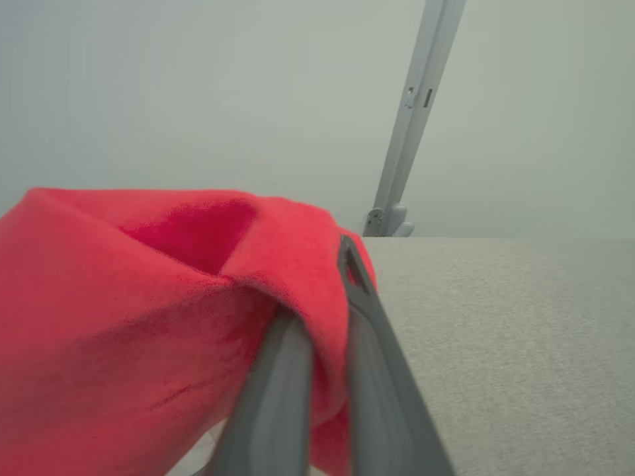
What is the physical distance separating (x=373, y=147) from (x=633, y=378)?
49.0 centimetres

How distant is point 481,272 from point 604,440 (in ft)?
0.58

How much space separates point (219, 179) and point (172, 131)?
114 mm

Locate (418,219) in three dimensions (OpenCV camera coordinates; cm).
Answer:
(23.8, -4.4, 75.6)

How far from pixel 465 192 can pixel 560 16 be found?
36.1 centimetres

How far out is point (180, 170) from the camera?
55.9 centimetres

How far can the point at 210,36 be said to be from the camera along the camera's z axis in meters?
0.44

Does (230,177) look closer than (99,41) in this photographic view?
No

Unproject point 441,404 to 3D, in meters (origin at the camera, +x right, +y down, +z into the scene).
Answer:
(0.092, 0.124, 0.240)

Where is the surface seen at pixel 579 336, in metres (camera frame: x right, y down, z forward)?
(0.256, 0.097, 0.309)

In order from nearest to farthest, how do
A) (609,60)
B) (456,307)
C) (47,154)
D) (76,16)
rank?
(456,307) < (76,16) < (47,154) < (609,60)

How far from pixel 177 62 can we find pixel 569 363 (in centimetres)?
58.8

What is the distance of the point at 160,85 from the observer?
0.47m

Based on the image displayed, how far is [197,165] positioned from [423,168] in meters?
0.45

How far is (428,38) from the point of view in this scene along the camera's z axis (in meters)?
0.51

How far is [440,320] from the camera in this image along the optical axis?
0.30 m

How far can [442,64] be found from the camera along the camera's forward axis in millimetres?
538

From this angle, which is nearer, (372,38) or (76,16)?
(76,16)

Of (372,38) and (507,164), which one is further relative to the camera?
(507,164)

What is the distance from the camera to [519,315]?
12.62 inches

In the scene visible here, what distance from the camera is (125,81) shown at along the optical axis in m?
0.45

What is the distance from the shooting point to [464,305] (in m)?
0.32

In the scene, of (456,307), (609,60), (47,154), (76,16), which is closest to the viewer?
(456,307)
